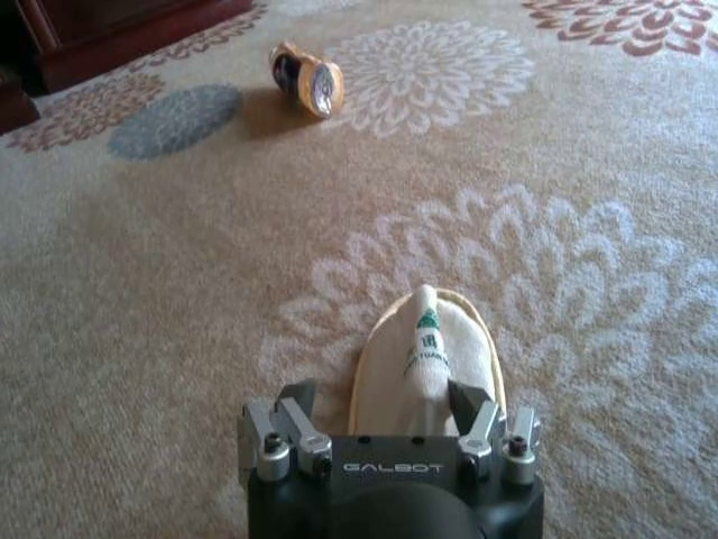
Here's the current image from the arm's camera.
I want to know how far the flat beige-white slipper @ <425, 354> is from the surface at <121, 429>. No need to be exact.
245 mm.
For this image, is the camera closer to the surface at <374, 186> or not, when compared with the surface at <175, 67>? True or false?
True.
camera to the surface at <288, 182> distance pls
No need to be exact.
485 mm.
Which one is less deep in the scene, the flat beige-white slipper @ <425, 354> or the surface at <121, 429>?
The flat beige-white slipper @ <425, 354>.
